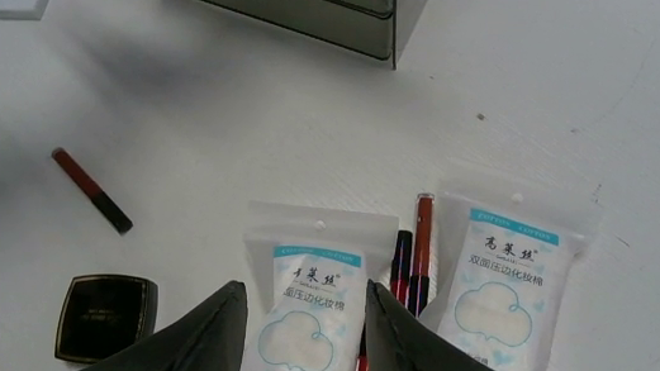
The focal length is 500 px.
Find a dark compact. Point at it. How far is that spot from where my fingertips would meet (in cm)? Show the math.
Where the fingertips would meet: at (304, 294), depth ≈ 14.9 cm
Dark compact: at (110, 308), depth ≈ 36.2 cm
Ahead = object depth - fingertip depth = 36.2 - 14.9 = 21.3 cm
Right of the fingertips ≈ -15.1 cm
Down from the fingertips ≈ 3.4 cm
Total distance = sqrt(ahead^2 + right^2 + down^2) = sqrt(21.3^2 + (-15.1)^2 + 3.4^2) = 26.3 cm
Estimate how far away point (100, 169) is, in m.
0.43
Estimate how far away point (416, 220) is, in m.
0.38
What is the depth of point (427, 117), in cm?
41.1
